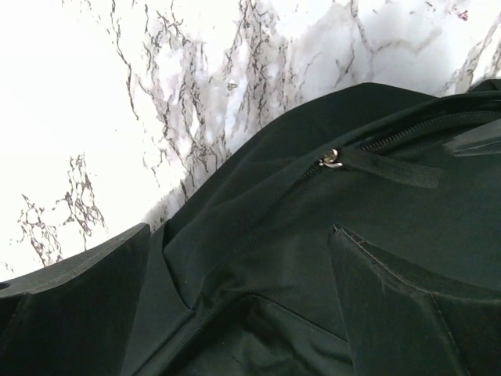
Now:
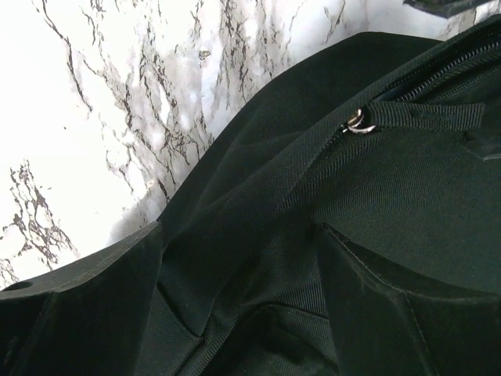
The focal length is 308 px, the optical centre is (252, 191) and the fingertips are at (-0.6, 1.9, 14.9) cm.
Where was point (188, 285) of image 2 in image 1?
[190, 263]
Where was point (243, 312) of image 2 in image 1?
[231, 297]
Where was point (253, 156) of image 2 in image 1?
[257, 172]
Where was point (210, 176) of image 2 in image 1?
[221, 184]
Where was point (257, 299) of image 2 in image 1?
[242, 288]
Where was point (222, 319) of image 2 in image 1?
[212, 296]
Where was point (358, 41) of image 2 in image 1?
[359, 90]
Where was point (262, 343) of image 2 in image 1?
[242, 324]
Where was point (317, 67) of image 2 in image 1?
[322, 107]
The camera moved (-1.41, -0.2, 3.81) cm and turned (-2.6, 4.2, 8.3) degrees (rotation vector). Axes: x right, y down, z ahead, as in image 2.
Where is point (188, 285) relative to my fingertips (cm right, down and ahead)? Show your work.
Match in image 1: (190, 263)
Lens distortion: small
Corrected for the turn = (190, 263) rotated by (2.6, -4.2, -8.3) degrees = (177, 259)
Disparity in y = 259 − 285 = -26 px
Pixels from centre = 259 − 191 = 68 px
Depth = (focal length × move down − pixels from centre × move ahead) / disparity = (308 × (-0.2) − 68 × 3.81) / (-26) = (-61.6 − 259.08) / (-26) = -320.68 / (-26) = 12.3 cm
Right of the camera = (x − centre x) × depth / focal length = (188 − 252) × 12.3 / 308 = -2.6 cm
Down from the camera = (y − centre y) × depth / focal length = (285 − 191) × 12.3 / 308 = 3.8 cm
Offset = (right, down, depth) − fingertips = (-2.6, 3.8, 12.3) − (-0.6, 1.9, 14.9) = (-2.0, 1.9, -2.6) cm
Between the fingers? maybe
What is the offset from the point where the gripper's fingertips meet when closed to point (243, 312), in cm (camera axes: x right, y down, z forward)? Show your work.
Match in image 1: (231, 297)
Lens distortion: small
Corrected for the turn = (231, 297) rotated by (2.6, -4.2, -8.3) degrees = (223, 286)
Disparity in y = 286 − 312 = -26 px
Pixels from centre = 286 − 191 = 95 px
Depth = (focal length × move down − pixels from centre × move ahead) / disparity = (308 × (-0.2) − 95 × 3.81) / (-26) = (-61.6 − 361.95) / (-26) = -423.55 / (-26) = 16.3 cm
Right of the camera = (x − centre x) × depth / focal length = (243 − 252) × 16.3 / 308 = -0.5 cm
Down from the camera = (y − centre y) × depth / focal length = (312 − 191) × 16.3 / 308 = 6.4 cm
Offset = (right, down, depth) − fingertips = (-0.5, 6.4, 16.3) − (-0.6, 1.9, 14.9) = (0.1, 4.5, 1.4) cm
Between the fingers? no
